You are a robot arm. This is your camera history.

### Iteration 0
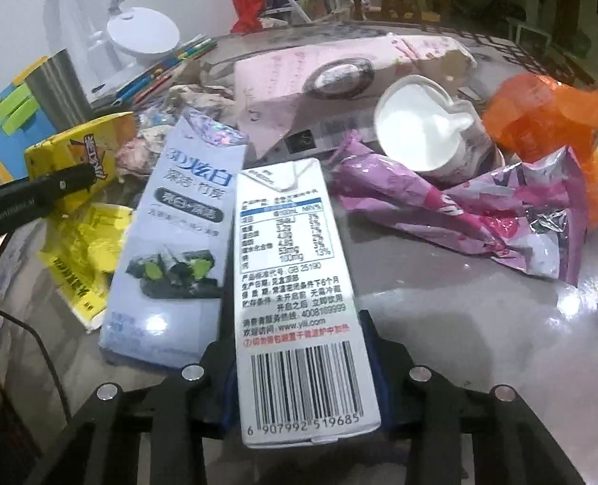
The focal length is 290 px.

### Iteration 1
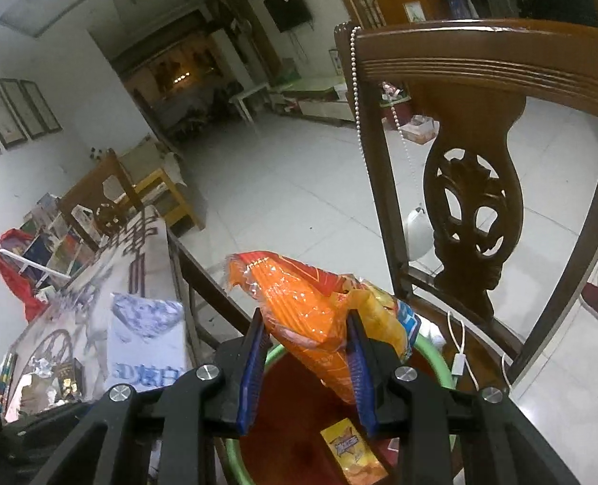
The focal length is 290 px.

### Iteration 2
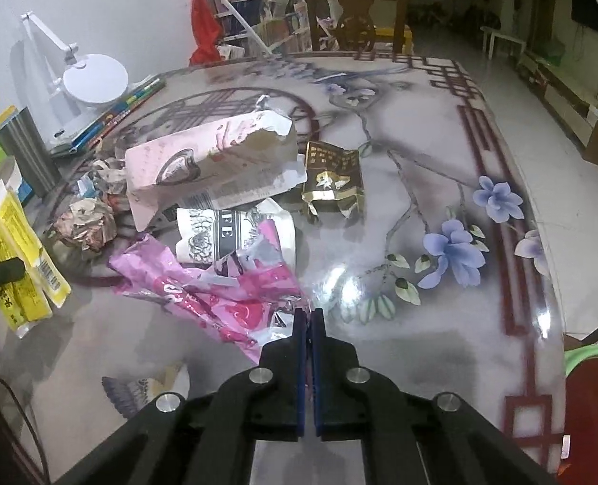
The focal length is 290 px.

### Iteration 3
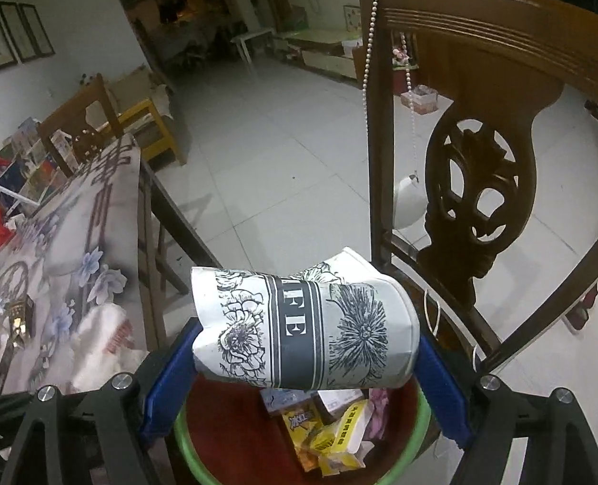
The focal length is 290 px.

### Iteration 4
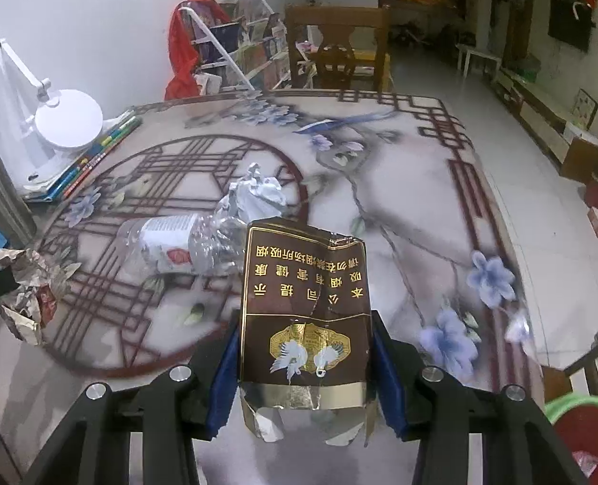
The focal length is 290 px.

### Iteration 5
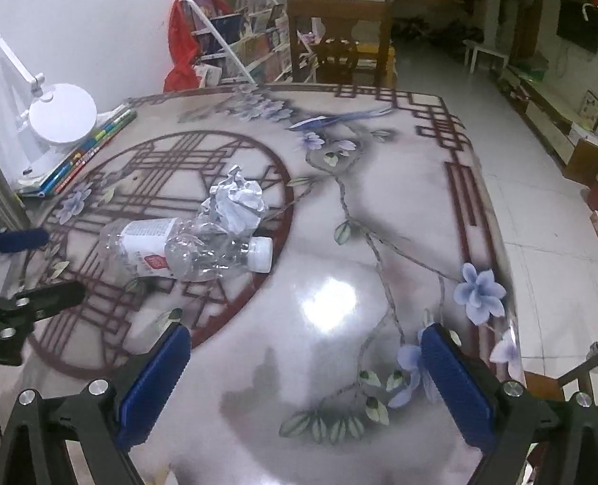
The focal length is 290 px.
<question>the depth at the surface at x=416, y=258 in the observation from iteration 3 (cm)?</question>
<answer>Roughly 50.1 centimeters.</answer>
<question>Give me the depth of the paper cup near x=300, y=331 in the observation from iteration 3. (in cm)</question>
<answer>Close to 9.7 centimeters.</answer>
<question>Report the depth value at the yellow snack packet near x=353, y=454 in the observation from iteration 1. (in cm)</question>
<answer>36.9 centimeters, roughly.</answer>
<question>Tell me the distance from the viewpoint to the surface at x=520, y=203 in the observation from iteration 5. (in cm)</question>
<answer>About 137.2 centimeters from the camera.</answer>
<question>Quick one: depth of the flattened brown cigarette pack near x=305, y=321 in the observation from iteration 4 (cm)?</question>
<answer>It's roughly 10.1 centimeters from the lens.</answer>
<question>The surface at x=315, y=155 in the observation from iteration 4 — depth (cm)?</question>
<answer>Depth: 40.7 centimeters.</answer>
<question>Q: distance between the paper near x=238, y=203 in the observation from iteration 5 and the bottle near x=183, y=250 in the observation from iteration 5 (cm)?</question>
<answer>Around 6.2 centimeters, point to point.</answer>
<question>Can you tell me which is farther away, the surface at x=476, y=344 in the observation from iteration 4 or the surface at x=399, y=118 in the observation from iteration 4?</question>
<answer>I think the surface at x=399, y=118 in the observation from iteration 4.</answer>
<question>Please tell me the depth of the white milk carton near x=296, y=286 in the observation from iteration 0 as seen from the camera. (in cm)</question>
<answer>Roughly 9.3 centimeters from the viewpoint.</answer>
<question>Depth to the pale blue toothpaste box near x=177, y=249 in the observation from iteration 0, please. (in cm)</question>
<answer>Around 11.8 centimeters.</answer>
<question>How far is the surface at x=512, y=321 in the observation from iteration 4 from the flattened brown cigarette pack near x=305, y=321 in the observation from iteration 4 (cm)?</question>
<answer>Close to 22.6 centimeters.</answer>
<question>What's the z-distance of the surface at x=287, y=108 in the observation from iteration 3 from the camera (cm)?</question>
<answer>222.0 centimeters, roughly.</answer>
